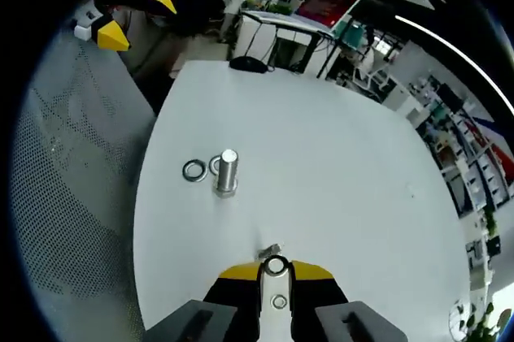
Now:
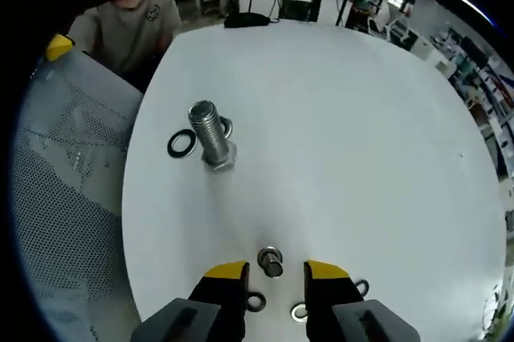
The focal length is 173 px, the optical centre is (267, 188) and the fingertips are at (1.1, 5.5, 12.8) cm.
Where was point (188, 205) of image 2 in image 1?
[198, 220]
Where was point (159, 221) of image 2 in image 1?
[172, 231]
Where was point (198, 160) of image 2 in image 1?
[207, 186]
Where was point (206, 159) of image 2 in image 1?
[217, 187]
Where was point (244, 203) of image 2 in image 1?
[242, 223]
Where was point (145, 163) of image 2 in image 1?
[160, 181]
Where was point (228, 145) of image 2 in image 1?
[234, 179]
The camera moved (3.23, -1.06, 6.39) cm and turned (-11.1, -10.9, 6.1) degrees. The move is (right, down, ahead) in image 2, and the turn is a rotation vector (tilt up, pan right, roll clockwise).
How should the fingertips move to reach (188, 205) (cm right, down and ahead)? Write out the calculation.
Match in image 1: (198, 220)
Lens distortion: small
Corrected for the turn = (198, 220) rotated by (11.1, 10.9, -6.1) degrees = (237, 190)
Shift in x = 237 - 188 = 49 px
Pixels from centre = 237 - 267 = -30 px
Depth = (focal length · move right - pixels from centre · move ahead) / shift = (173 · 3.23 - (-30) · 6.39) / 49 = (558.79 - (-191.7)) / 49 = 750.49 / 49 = 15.3 cm
Right of the camera ≈ -7.6 cm
Down from the camera ≈ 1.7 cm
From the fingertips = (right, down, depth) - fingertips = (-7.6, 1.7, 15.3) - (1.1, 5.5, 12.8) = (-8.7, -3.8, 2.5) cm
If I closed now, would that point be between the fingertips? no
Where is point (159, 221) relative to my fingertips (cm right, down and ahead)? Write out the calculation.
Match in image 1: (172, 231)
Lens distortion: too large to triangulate
Estimated depth ≈ 14.3 cm
Right of the camera ≈ -10.5 cm
Down from the camera ≈ 3.3 cm
From the fingertips = (right, down, depth) - fingertips = (-10.5, 3.3, 14.3) - (1.1, 5.5, 12.8) = (-11.6, -2.2, 1.5) cm
If I closed now, would that point be between the fingertips? no
